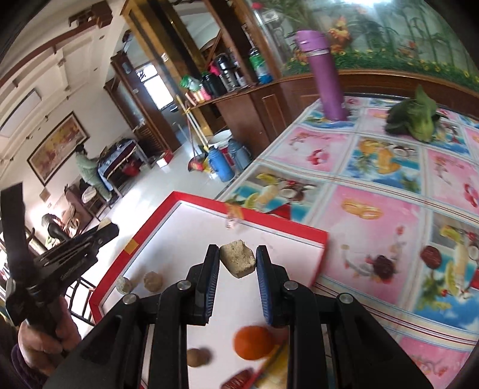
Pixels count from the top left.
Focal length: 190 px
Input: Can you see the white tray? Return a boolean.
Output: True
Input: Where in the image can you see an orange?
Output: (253, 342)
